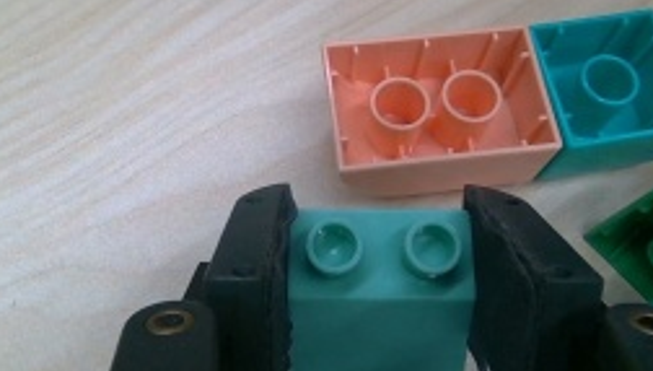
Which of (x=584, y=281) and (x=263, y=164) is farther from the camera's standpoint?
(x=263, y=164)

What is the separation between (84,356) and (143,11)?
0.09 m

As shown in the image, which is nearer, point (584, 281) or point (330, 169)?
point (584, 281)

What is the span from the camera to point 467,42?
12.9 cm

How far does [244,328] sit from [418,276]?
0.094 feet

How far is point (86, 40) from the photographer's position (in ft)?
0.51

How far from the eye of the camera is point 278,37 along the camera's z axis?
15.6 cm

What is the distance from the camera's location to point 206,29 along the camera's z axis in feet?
0.51

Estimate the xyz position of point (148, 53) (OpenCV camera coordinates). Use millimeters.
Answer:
(-48, -36, 154)

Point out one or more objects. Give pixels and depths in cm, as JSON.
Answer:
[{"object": "teal two-stud brick", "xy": [377, 307], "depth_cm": 8.6}]

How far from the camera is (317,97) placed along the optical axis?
14.9cm

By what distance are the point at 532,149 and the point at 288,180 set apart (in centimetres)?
5.8

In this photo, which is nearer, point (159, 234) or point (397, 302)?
point (397, 302)

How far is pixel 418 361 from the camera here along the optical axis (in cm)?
9.2

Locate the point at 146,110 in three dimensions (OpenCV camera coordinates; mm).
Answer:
(-47, -20, 148)

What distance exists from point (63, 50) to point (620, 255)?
0.15 m

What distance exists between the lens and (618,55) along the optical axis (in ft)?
0.46

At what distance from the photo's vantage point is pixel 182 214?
0.450 feet
